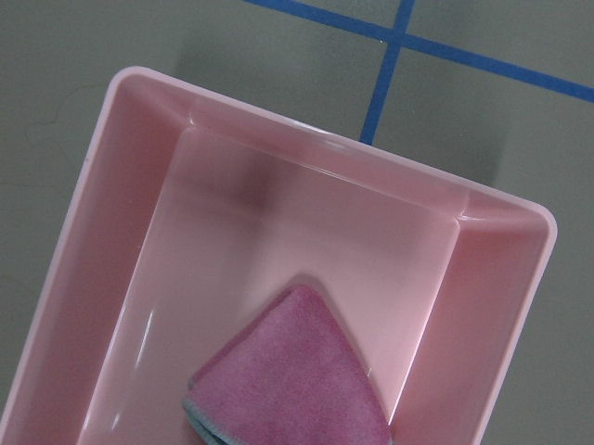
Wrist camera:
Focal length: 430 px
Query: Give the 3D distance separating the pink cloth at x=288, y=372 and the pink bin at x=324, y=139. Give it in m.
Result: roughly 0.163 m
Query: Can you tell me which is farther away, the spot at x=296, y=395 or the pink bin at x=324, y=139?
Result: the spot at x=296, y=395
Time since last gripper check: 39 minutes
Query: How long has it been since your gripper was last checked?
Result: It has been 39 minutes since the last gripper check.
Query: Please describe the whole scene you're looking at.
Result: I'm looking down into a pink plastic bin with a folded pink cloth in it, the cloth showing a greyish-blue edge. The bin sits at an angle on a grey surface, and blue lines cross on that surface beyond the bin. The rest of the bin that I can see is empty.
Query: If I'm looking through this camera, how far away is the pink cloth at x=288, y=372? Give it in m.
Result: roughly 0.294 m
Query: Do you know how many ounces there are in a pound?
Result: There are 16 ounces in a pound.
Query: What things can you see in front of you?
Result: A pink bin, a folded pink cloth, and a grey surface with blue lines.
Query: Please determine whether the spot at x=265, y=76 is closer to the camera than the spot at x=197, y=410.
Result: nope
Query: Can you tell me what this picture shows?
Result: It shows a folded pink cloth lying in a pink plastic bin on a grey surface marked with blue lines.
